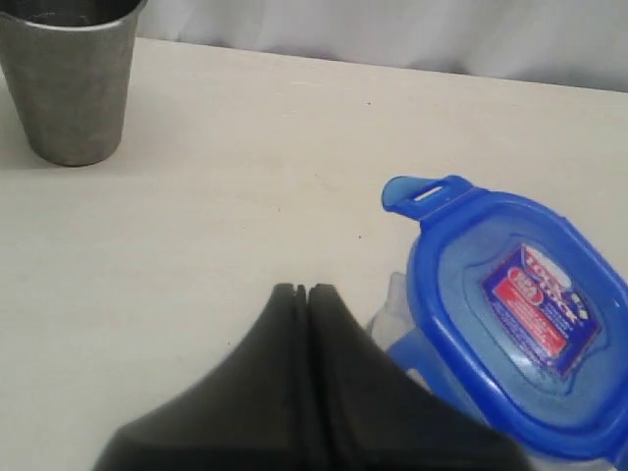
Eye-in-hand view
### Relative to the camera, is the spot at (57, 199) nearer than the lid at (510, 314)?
no

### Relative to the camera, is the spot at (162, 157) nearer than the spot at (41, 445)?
no

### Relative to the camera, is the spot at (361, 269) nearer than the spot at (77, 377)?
no

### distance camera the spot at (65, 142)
12.2 in

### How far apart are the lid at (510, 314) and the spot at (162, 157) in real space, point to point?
11.3 in

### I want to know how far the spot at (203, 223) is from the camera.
13.4 in

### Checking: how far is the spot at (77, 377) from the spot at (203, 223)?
4.8 in

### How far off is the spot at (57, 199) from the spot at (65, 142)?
1.5 in

